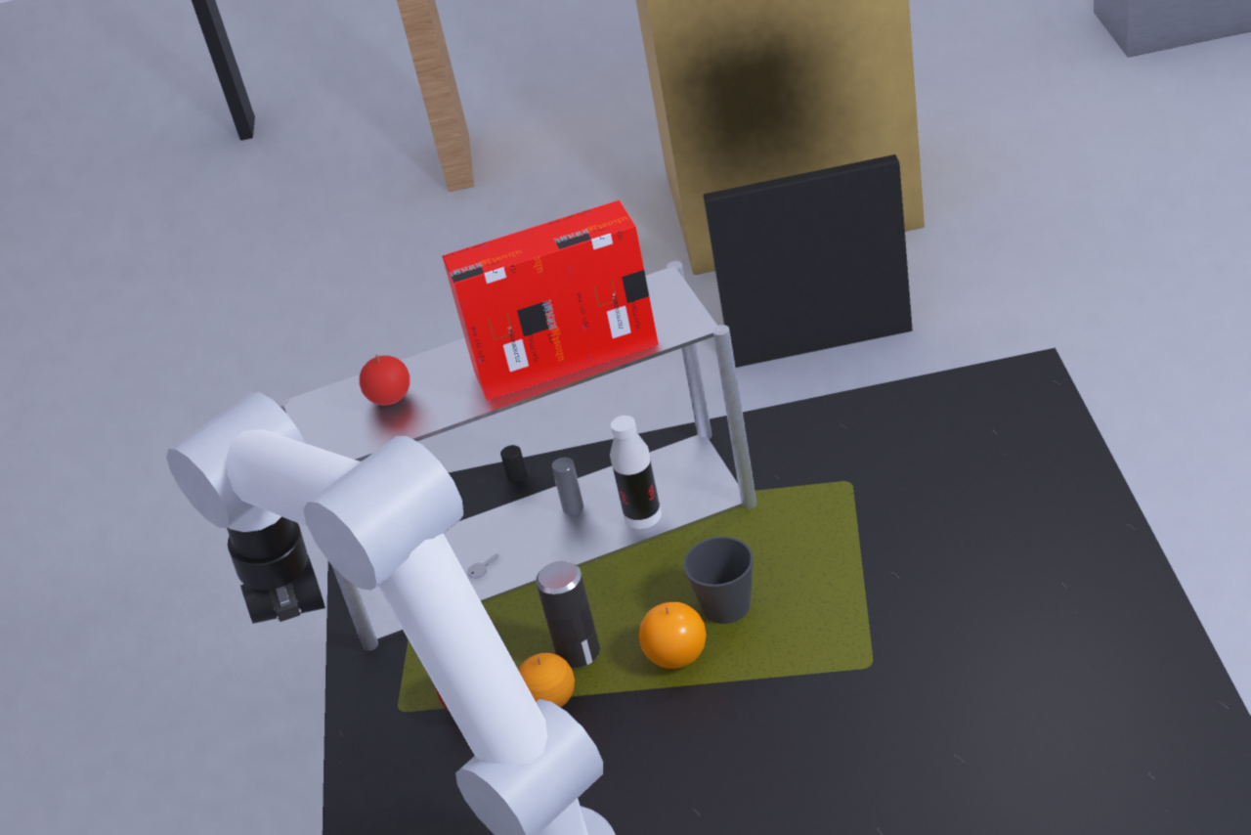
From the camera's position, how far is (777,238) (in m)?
3.785

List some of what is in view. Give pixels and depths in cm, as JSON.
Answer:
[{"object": "cylinder", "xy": [567, 486], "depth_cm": 224.7}]

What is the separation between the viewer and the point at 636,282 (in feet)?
6.590

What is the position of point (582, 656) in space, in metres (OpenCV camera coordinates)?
(-0.051, 0.281, 2.062)

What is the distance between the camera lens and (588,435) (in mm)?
3894

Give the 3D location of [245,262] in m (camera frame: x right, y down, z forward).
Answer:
(-1.017, -0.415, 4.694)

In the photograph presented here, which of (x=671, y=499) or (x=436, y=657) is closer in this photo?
(x=436, y=657)

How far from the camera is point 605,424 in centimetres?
391.4

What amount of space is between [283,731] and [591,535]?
1349 millimetres

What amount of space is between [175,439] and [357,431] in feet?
7.314

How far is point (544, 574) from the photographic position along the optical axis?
201.6cm

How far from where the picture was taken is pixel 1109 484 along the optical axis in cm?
216.9

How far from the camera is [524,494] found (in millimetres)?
2337

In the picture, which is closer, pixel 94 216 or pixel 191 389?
pixel 191 389

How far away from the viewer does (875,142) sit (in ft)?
13.541

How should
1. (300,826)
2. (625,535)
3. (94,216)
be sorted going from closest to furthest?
(625,535) → (300,826) → (94,216)

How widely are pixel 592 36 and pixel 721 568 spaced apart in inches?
138.85

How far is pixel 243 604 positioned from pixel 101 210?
184.5 centimetres
